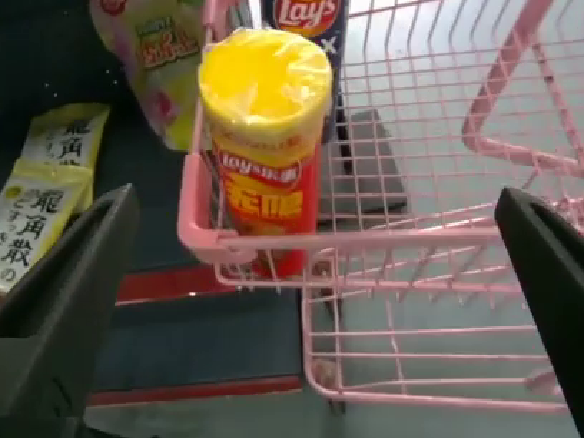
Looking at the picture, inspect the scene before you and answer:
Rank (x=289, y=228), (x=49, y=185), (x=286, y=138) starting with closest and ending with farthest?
(x=286, y=138) → (x=289, y=228) → (x=49, y=185)

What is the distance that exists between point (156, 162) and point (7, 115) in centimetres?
28.5

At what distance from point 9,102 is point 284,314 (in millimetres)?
584

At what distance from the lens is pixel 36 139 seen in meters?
0.676

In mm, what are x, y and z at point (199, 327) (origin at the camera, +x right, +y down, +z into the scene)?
(-183, 214, 930)

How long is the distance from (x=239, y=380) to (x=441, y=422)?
385mm

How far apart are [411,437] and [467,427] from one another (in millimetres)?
103

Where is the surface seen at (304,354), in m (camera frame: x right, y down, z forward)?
(0.022, 0.247, 0.864)

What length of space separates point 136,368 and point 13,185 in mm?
450

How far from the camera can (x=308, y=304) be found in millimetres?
912

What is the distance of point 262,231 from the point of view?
0.326m

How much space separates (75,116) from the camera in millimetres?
686

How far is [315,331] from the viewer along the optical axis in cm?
96.4

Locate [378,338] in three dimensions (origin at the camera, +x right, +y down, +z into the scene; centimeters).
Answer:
(17.6, 24.5, 97.4)

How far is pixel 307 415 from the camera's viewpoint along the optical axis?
929mm

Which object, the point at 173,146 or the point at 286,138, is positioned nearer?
the point at 286,138

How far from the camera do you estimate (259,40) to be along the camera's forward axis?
9.78 inches

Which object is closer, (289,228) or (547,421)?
(289,228)

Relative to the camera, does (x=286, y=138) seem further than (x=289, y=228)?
No

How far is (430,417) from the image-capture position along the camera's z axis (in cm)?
89.8

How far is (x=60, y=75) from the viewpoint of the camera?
0.658m

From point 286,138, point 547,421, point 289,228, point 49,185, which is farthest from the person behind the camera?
point 547,421

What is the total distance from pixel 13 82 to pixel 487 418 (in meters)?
0.972
